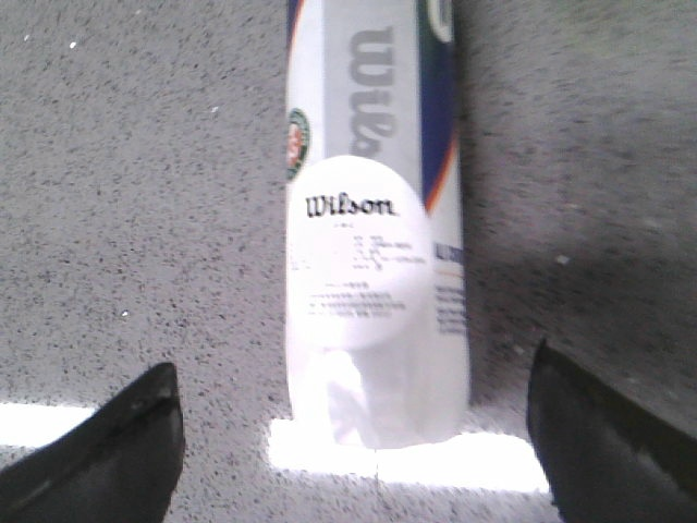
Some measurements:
(1) Is the spot at (28, 315) less than 30 inches from the camera?
Solution: Yes
(2) Say the depth of the spot at (645, 337).
Solution: The camera is 8.9 inches from the spot at (645, 337).
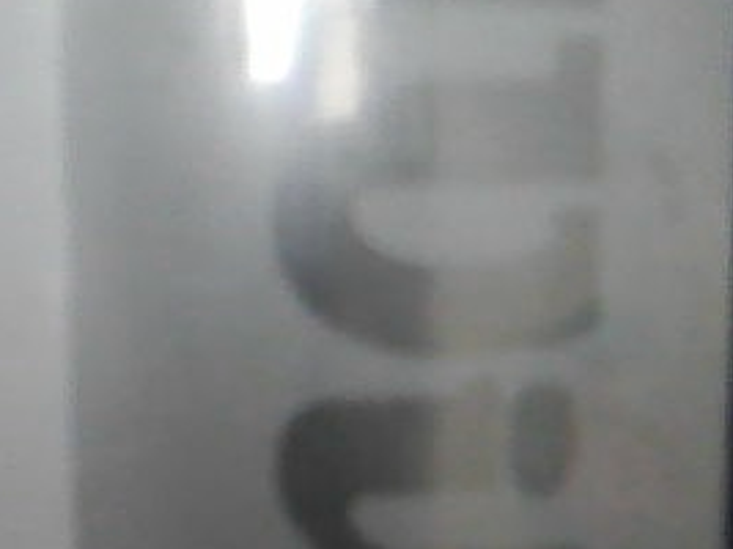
(3) Is the spot at (407, 53) less than 4.1 inches from the camera?
Solution: Yes
(4) Say the depth of the spot at (91, 45).
Solution: The camera is 2.7 inches from the spot at (91, 45).
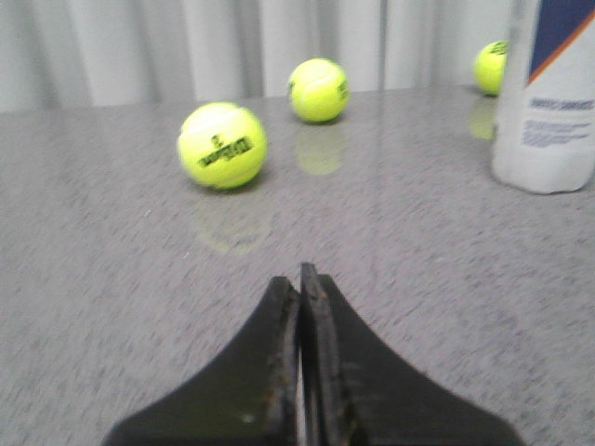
(5) Is the spot at (199, 42) less than 10 inches from the camera?
Solution: No
(6) Say the depth of the spot at (207, 308).
Solution: The camera is 9.9 inches from the spot at (207, 308).
